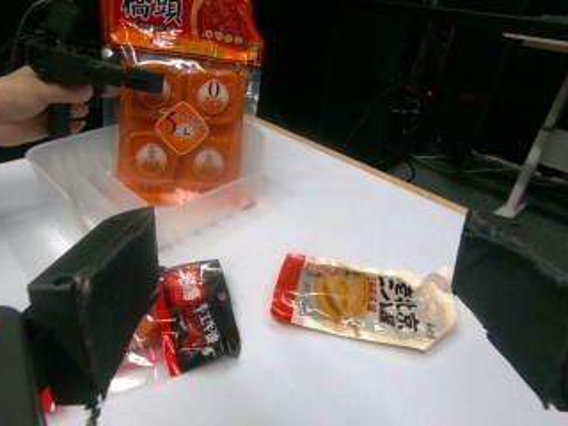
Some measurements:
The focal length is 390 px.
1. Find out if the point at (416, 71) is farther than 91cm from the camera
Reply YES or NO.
YES
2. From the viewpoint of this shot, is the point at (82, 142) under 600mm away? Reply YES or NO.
YES
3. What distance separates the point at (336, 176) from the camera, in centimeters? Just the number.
57.4
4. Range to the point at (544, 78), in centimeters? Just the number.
169.0
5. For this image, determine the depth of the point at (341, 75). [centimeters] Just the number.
156.9
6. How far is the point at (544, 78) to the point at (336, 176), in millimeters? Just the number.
1610
